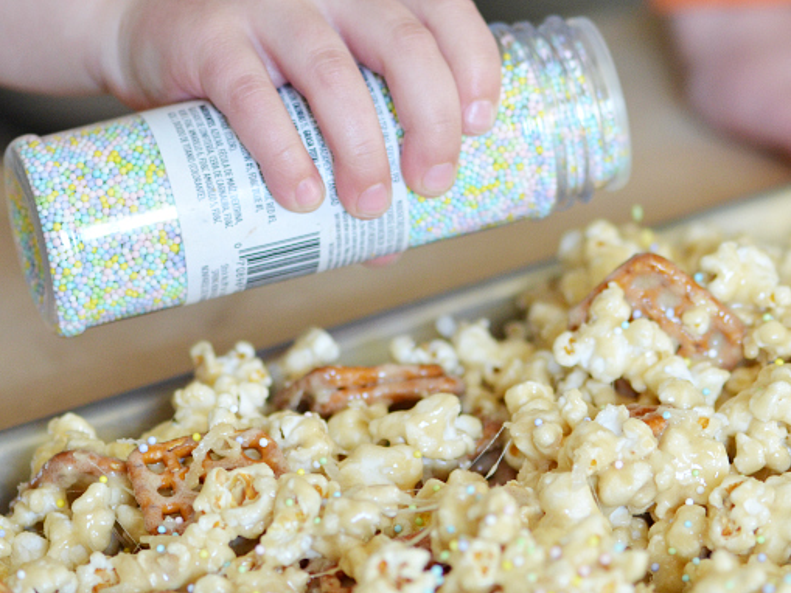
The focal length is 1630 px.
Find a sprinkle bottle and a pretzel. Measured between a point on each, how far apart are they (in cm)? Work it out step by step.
Sprinkle bottle: at (233, 227), depth ≈ 27.7 cm
Pretzel: at (670, 308), depth ≈ 28.7 cm
Offset across the image ≈ 7.7 cm
Depth offset = 28.7 − 27.7 = 1.0 cm
Distance = √(offset across the image² + depth offset²) = √(7.7² + 1.0²) = 7.8 cm
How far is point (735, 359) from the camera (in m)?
0.290
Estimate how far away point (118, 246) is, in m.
0.273
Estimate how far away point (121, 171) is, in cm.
27.3
